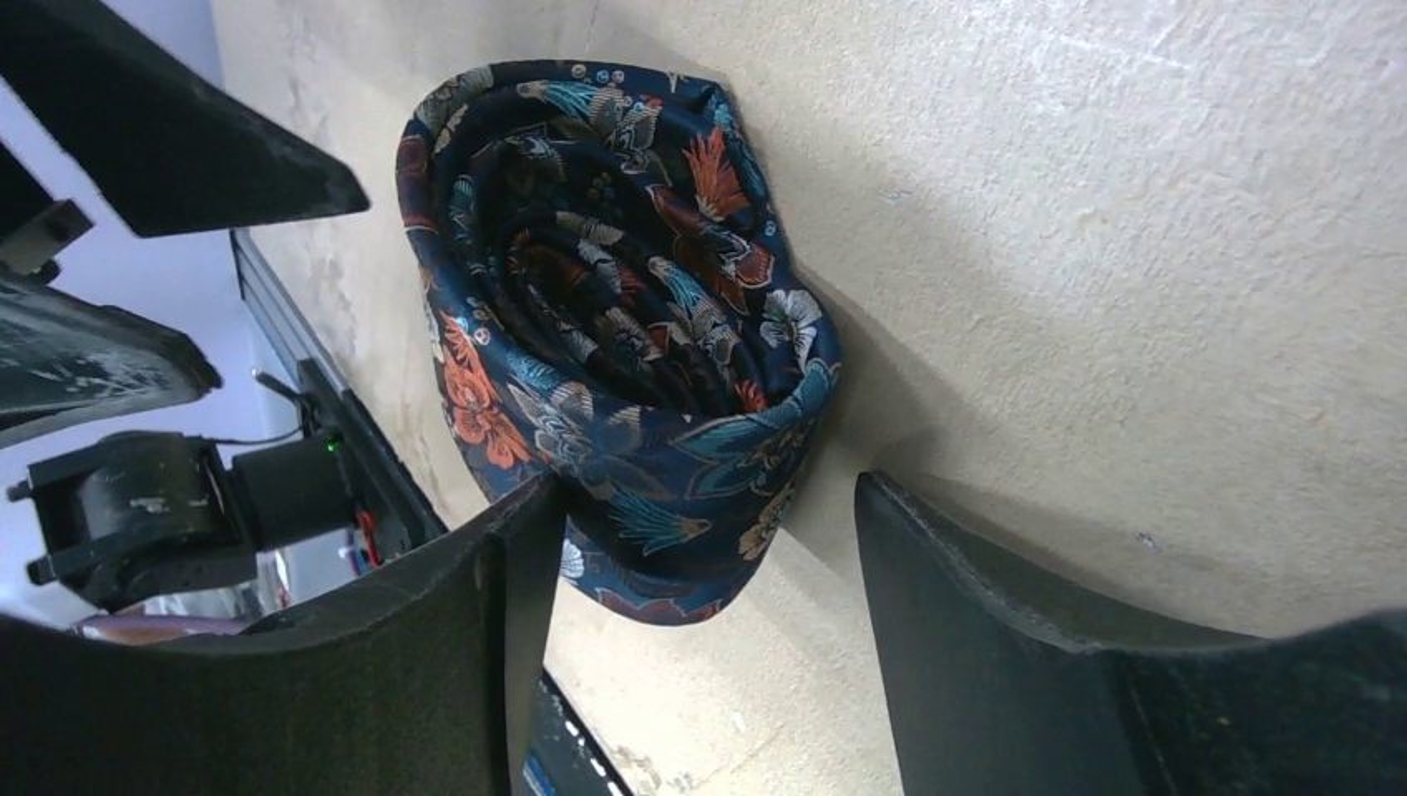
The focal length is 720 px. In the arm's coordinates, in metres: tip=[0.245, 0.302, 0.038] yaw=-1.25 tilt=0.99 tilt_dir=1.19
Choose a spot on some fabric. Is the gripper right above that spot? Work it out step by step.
Fabric: pixel (637, 347)
Spot straight below the gripper: (709, 483)
Gap right in the picture ≈ -0.025 m
Gap up in the picture ≈ 0.024 m
Picture right, in the arm's axes = (cos(yaw), sin(yaw)) = (cos(-1.25), sin(-1.25)) = (0.315, -0.949)
Picture up, in the arm's axes = (-sin(yaw), cos(yaw)) = (0.949, 0.315)
Move = gap right · picture right + gap up · picture up = -0.025 · (0.315, -0.949) + 0.024 · (0.949, 0.315) = (0.015, 0.031) m
Target = tip + move = (0.245, 0.302) + (0.015, 0.031) = (0.260, 0.333) m
Length of the move = √(0.015² + 0.031²) = 0.034 m
Lined up (within 0.02 m)? 0.034 ≥ 0.02, so no
